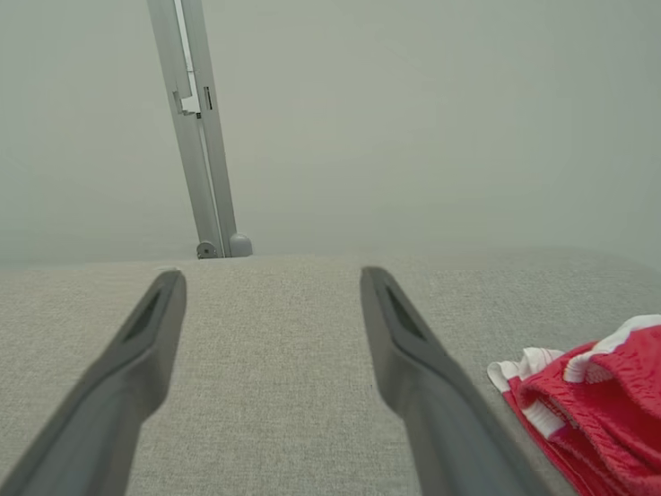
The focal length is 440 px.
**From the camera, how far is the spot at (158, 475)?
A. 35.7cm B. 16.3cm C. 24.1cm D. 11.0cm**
C. 24.1cm

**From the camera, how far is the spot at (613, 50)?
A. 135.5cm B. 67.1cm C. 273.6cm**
B. 67.1cm

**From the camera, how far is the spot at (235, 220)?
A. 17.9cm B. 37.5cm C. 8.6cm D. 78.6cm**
D. 78.6cm

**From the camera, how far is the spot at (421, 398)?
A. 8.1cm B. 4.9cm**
A. 8.1cm

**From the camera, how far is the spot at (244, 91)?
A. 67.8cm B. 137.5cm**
A. 67.8cm

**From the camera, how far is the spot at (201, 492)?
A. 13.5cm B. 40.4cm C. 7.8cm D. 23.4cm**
D. 23.4cm

